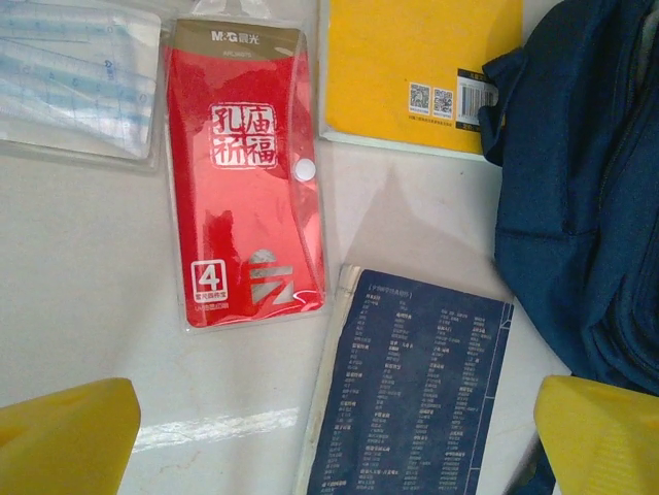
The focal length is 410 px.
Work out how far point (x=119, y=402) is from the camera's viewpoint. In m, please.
I'd estimate 0.088 m.
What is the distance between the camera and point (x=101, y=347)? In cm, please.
The camera is 20.3 cm from point (x=101, y=347).
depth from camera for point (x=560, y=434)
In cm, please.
Point (x=560, y=434) sits about 8.5 cm away.
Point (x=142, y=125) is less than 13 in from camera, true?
yes
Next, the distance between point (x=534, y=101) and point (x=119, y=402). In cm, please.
Straight line: 24.2 cm.
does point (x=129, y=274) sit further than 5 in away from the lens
yes
